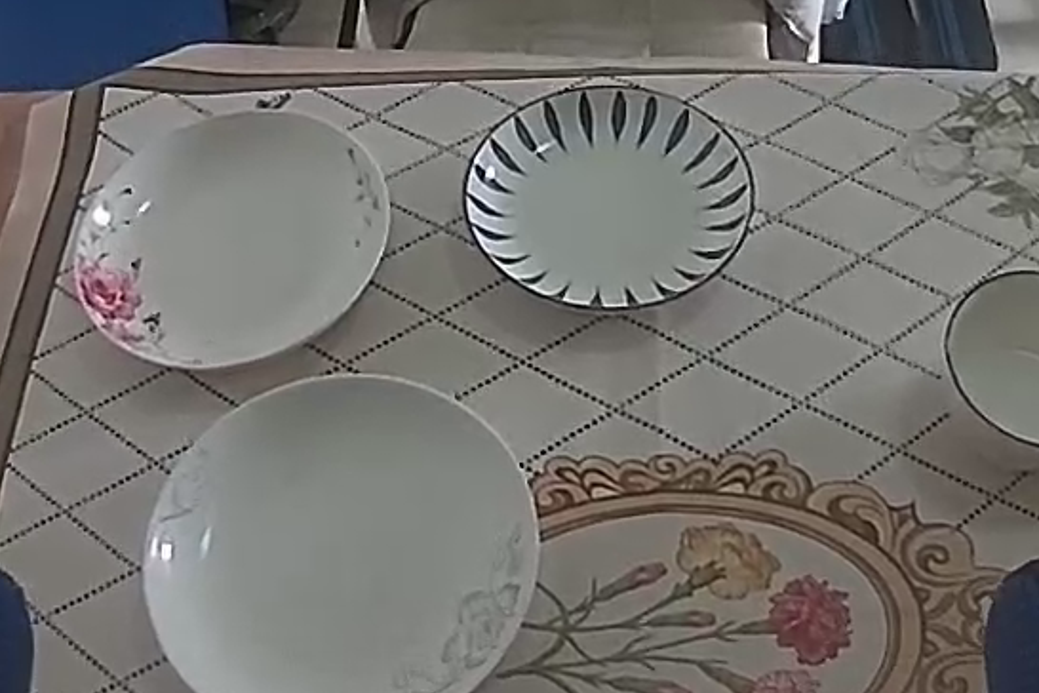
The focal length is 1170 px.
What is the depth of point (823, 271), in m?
0.693
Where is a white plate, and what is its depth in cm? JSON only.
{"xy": [341, 553], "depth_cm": 60.0}
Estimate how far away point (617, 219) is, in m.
0.730
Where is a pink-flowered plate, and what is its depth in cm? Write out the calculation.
Position in the image: (233, 233)
Edges: (122, 349), (344, 126)
Apparent size = sqrt((344 - 122)^2 + (349 - 126)^2) = 315 px
Actual size: about 21.0 cm
Depth = focal length * actual size / apparent size = 1170 * 21.0 / 315 = 78.0 cm
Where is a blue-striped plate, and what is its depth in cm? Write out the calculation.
Position in the image: (609, 197)
Edges: (464, 223), (750, 171)
Apparent size = sqrt((750 - 464)^2 + (223 - 171)^2) = 291 px
Actual size: about 18.8 cm
Depth = focal length * actual size / apparent size = 1170 * 18.8 / 291 = 75.6 cm
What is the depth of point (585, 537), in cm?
59.8
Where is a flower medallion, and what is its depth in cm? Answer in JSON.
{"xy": [714, 625], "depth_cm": 56.2}
